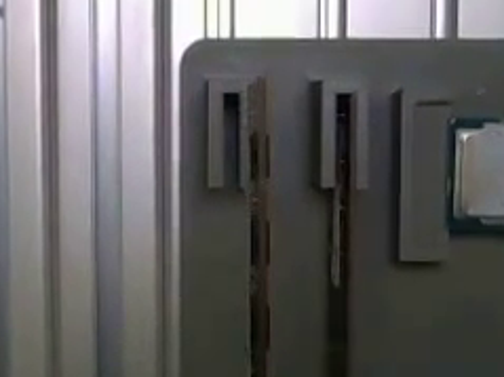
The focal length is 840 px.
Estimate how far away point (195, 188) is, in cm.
28.8
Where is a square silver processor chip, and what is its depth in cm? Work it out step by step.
Location: (500, 159)
Edges: (502, 123), (502, 224)
Apparent size = 224 - 123 = 101 px
True size ≈ 3.3 cm
Depth = focal length · true size / apparent size = 840 · 3.3 / 101 = 27.4 cm
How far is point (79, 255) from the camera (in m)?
0.29
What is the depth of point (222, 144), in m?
0.28
